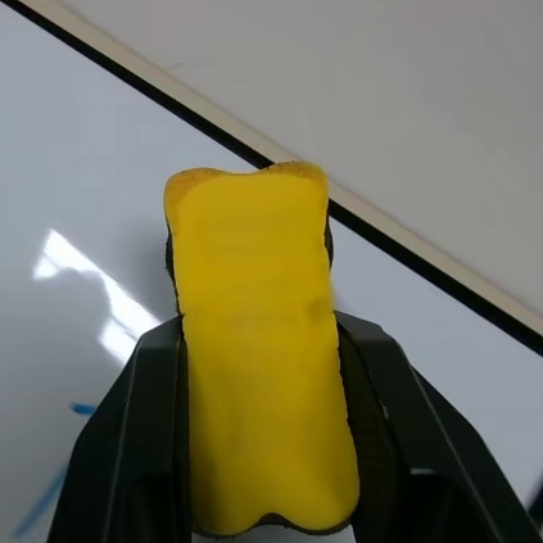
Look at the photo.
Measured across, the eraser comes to 2.5cm.
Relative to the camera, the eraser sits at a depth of 8.2cm.
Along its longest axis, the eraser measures 6.1cm.
